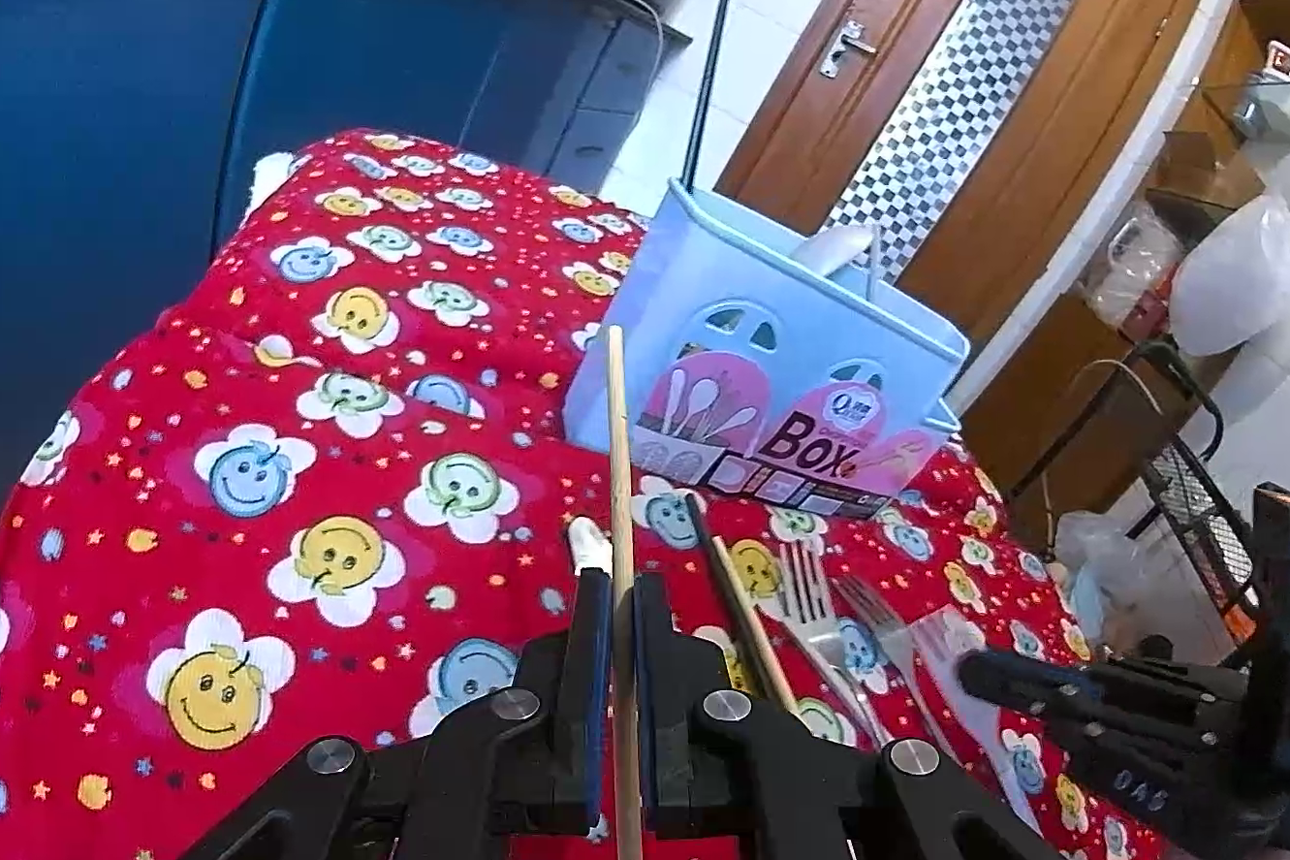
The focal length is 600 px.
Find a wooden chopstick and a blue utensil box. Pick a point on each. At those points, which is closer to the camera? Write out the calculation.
Wooden chopstick: at (622, 544), depth ≈ 13.4 cm
Blue utensil box: at (777, 389), depth ≈ 23.8 cm
Comparison: 13.4 < 23.8
Closer to the camera: wooden chopstick
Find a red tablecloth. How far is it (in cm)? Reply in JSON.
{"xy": [235, 505], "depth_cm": 15.3}
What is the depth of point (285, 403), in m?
0.190
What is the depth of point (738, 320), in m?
0.219
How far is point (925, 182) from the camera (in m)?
1.323
